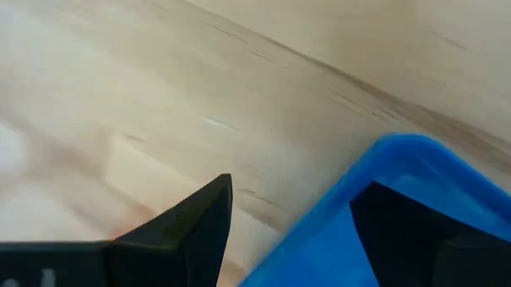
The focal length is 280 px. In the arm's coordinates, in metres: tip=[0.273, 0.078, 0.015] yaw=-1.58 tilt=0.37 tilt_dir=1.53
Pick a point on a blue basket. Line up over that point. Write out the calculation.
Blue basket: pixel (318, 257)
Where the gripper would land: (310, 156)
Offset right in the picture ≈ 0.009 m
Offset up in the picture ≈ -0.058 m
Picture right, in the arm's axes = (cos(yaw), sin(yaw)) = (cos(-1.58), sin(-1.58)) = (-0.009, -1.000)
Picture up, in the arm's axes = (-sin(yaw), cos(yaw)) = (1.000, -0.009)
Move = offset right · picture right + offset up · picture up = 0.009 · (-0.009, -1.000) + (-0.058) · (1.000, -0.009) = (-0.058, -0.008) m
New position = tip + move = (0.273, 0.078) + (-0.058, -0.008) = (0.215, 0.070) m
Length of the move = √((-0.058)² + (-0.008)²) = 0.059 m
Lined up before the move (within 0.02 m)? 0.059 ≥ 0.02, so no
